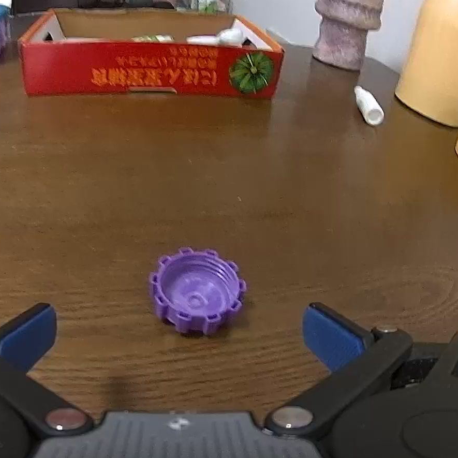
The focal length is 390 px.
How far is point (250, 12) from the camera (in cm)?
176.7
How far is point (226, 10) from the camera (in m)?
2.008
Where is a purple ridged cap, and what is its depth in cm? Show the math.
Pixel: (196, 290)
Endpoints: (149, 288), (243, 294)
Apparent span = √((243 - 149)² + (294 - 288)²) = 94 px
Real span ≈ 5.4 cm
Distance = focal length × real span / apparent span = 390 × 5.4 / 94 = 22.4 cm
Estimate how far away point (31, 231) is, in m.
0.271
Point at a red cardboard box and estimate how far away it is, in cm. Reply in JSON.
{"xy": [72, 49], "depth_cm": 41.8}
